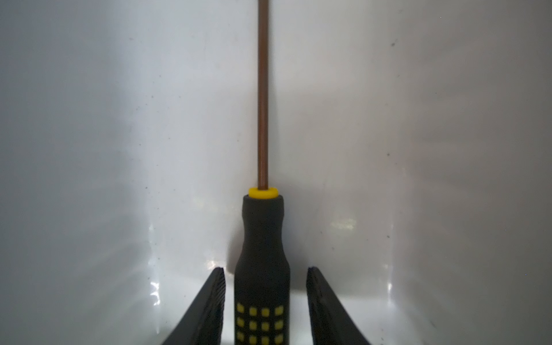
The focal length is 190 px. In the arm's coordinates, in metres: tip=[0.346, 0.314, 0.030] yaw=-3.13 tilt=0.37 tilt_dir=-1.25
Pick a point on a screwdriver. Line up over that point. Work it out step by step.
Screwdriver: at (262, 238)
Going straight down, the gripper lands at: (268, 278)
Gap right in the picture ≈ -0.001 m
Gap up in the picture ≈ 0.022 m
Picture right, in the arm's axes = (cos(yaw), sin(yaw)) = (cos(-3.13), sin(-3.13)) = (-1.000, -0.012)
Picture up, in the arm's axes = (-sin(yaw), cos(yaw)) = (0.012, -1.000)
Move = gap right × picture right + gap up × picture up = -0.001 × (-1.000, -0.012) + 0.022 × (0.012, -1.000) = (0.001, -0.022) m
Goal = tip + move = (0.346, 0.314) + (0.001, -0.022) = (0.347, 0.292) m
Length of the move = √(0.001² + (-0.022)²) = 0.022 m
Lined up before moving (within 0.02 m)? 0.022 ≥ 0.02, so no
